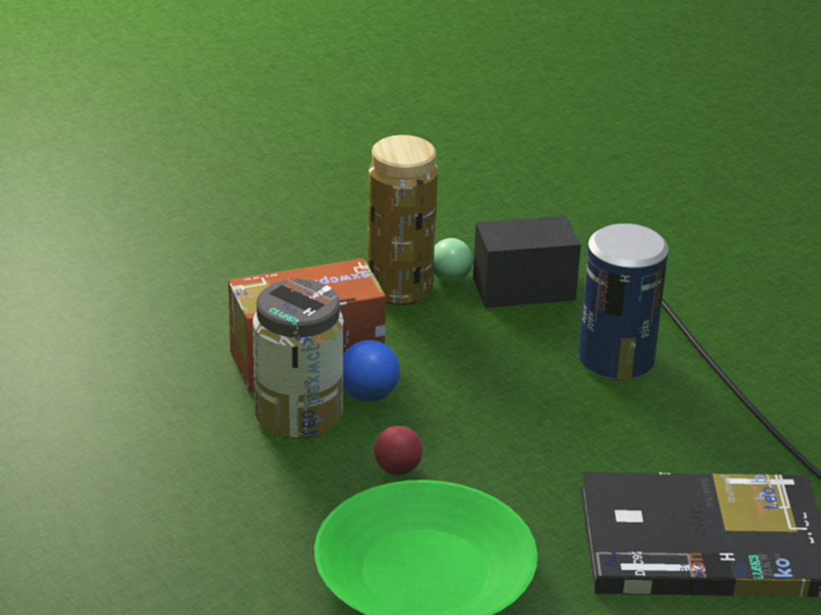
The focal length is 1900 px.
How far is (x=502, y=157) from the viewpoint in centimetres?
194.5

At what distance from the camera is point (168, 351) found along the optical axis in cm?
164.3

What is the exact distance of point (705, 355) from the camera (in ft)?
5.419

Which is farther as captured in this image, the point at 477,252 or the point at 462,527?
the point at 477,252

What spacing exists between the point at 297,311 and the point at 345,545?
0.635ft

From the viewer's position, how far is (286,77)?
2080mm

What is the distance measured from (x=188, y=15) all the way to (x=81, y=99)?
0.233 metres

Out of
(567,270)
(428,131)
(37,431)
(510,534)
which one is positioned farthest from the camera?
(428,131)

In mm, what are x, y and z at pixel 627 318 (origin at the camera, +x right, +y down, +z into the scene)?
(180, 9, 1585)

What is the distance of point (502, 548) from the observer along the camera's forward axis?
1.423m

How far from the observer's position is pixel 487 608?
1359 millimetres

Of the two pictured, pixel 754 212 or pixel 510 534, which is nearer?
pixel 510 534

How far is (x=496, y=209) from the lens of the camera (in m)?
1.858

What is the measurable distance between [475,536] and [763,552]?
215 millimetres

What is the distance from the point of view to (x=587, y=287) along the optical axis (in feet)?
5.243

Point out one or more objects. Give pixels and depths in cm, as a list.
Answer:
- ball (451,260): 172.1 cm

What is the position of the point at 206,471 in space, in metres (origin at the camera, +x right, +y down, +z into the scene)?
(-0.162, 0.130, 1.508)

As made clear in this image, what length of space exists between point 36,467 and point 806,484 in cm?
60.5
